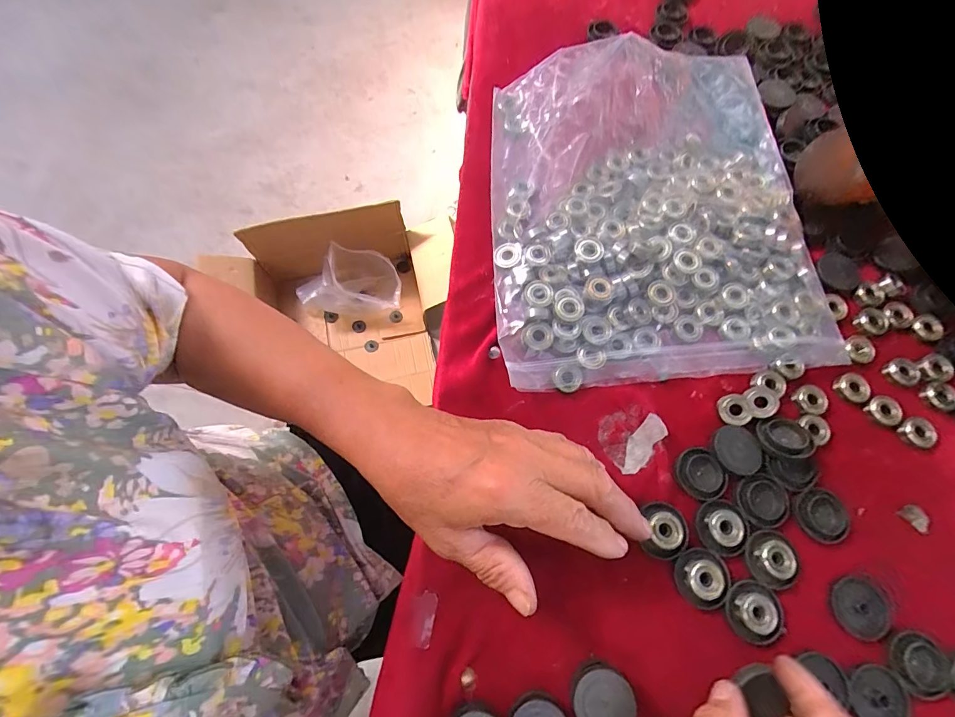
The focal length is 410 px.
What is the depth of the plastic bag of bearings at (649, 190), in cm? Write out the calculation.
Edge pixels: (497, 337), (842, 337)
Real size ≈ 27.0 cm
Size in the image = 842 - 497 = 345 px
Depth = focal length × real size / size in the image = 410 × 27.0 / 345 = 32.1 cm
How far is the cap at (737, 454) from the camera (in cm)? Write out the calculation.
Edge pixels: (713, 451), (762, 451)
Real size ≈ 3.3 cm
Size in the image = 762 - 713 = 49 px
Depth = focal length × real size / size in the image = 410 × 3.3 / 49 = 27.6 cm
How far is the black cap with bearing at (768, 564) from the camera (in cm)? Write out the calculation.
Edge pixels: (773, 530), (773, 589)
Real size ≈ 3.7 cm
Size in the image = 589 - 530 = 59 px
Depth = focal length × real size / size in the image = 410 × 3.7 / 59 = 25.7 cm
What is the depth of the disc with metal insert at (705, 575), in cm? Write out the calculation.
Edge pixels: (702, 548), (703, 610)
Real size ≈ 3.8 cm
Size in the image = √((703 - 702)² + (610 - 548)²) = 62 px
Depth = focal length × real size / size in the image = 410 × 3.8 / 62 = 25.1 cm
